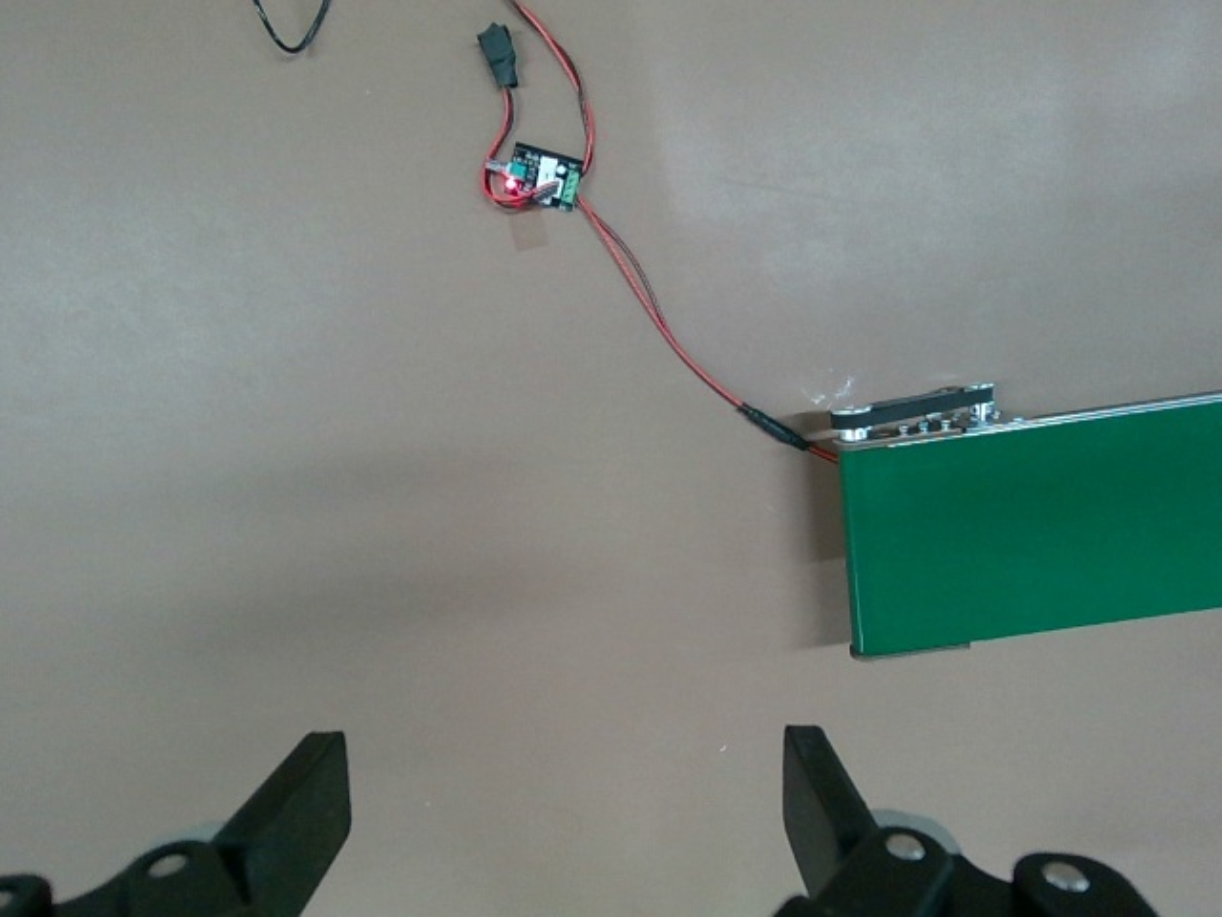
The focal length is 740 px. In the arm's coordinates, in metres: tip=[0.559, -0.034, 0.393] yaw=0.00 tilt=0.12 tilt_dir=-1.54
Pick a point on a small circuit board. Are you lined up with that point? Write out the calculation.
Small circuit board: at (537, 167)
Spot straight below the gripper: (601, 438)
Offset right in the image ≈ -0.040 m
Offset up in the image ≈ 0.193 m
Image right, in the arm's axes = (cos(yaw), sin(yaw)) = (cos(0.00), sin(0.00)) = (1.000, 0.000)
Image up, in the arm's axes = (-sin(yaw), cos(yaw)) = (0.000, 1.000)
Move = offset right × image right + offset up × image up = -0.040 × (1.000, 0.000) + 0.193 × (0.000, 1.000) = (-0.040, 0.193) m
New position = tip + move = (0.559, -0.034) + (-0.040, 0.193) = (0.519, 0.159) m
Length of the move = √((-0.040)² + 0.193²) = 0.197 m
Lined up (within 0.02 m)? 0.197 ≥ 0.02, so no
